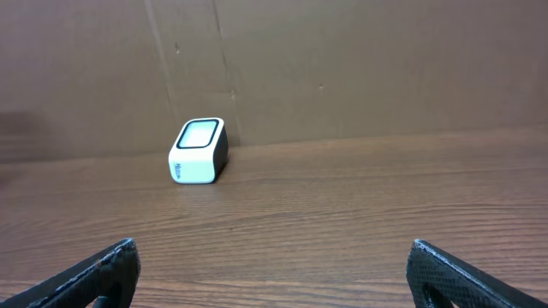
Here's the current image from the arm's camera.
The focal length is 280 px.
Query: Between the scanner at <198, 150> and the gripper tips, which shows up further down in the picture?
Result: the gripper tips
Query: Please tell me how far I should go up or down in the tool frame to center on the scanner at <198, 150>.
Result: 0.135 meters down
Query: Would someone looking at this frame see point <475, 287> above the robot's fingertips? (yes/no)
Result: no
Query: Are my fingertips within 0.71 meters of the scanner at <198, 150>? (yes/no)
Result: yes
